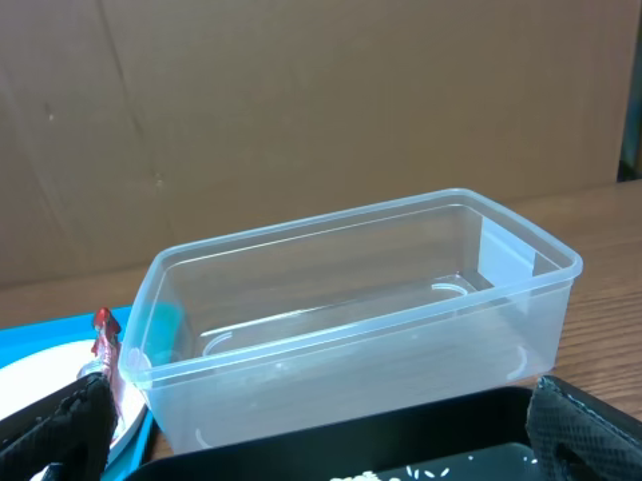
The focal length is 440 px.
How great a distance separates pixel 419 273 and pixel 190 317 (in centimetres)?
24.4

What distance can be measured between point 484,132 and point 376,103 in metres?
0.166

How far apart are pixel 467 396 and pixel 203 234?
455 mm

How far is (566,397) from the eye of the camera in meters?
0.082

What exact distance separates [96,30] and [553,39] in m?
0.581

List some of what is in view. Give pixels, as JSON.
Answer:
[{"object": "tub", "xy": [351, 314]}]

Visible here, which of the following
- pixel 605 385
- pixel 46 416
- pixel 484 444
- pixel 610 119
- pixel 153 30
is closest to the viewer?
pixel 46 416

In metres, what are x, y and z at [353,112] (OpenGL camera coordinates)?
(0.044, 0.172, -0.584)

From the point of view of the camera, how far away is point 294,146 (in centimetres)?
59.4

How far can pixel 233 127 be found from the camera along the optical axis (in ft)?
1.882

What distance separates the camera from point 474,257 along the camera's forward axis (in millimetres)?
446

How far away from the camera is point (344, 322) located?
0.438 m

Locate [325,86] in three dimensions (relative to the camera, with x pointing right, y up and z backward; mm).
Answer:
(6, 202, -566)

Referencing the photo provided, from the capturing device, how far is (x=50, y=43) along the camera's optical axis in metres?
0.506

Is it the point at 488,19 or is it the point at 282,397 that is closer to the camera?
the point at 282,397

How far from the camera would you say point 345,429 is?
0.269 metres

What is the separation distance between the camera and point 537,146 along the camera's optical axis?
63.6cm

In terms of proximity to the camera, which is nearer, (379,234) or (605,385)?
(605,385)
